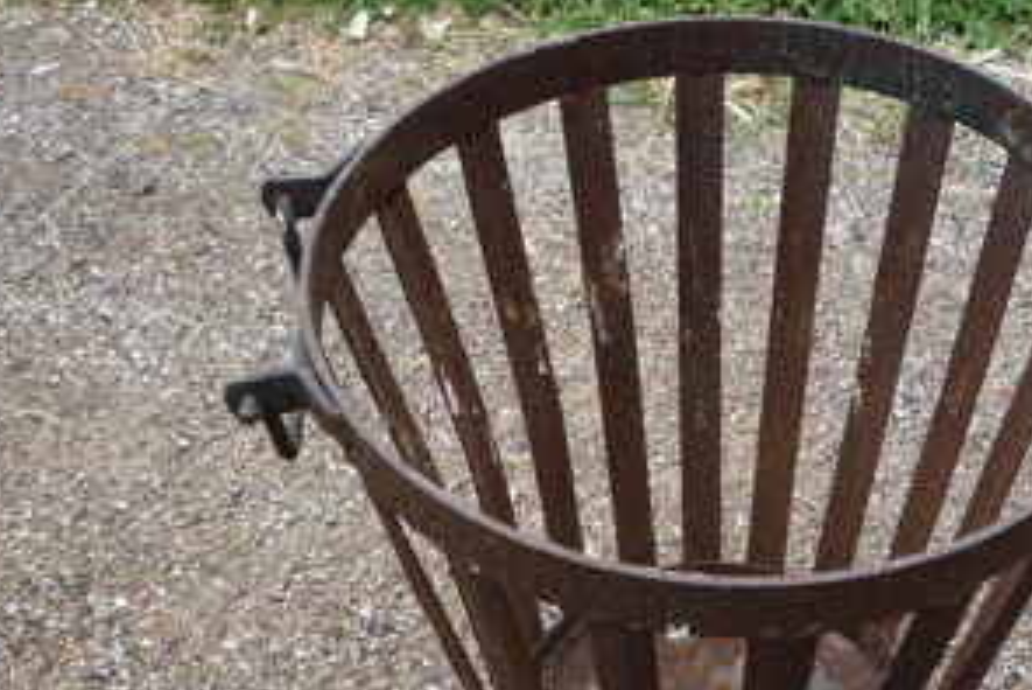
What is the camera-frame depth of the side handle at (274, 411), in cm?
76.3
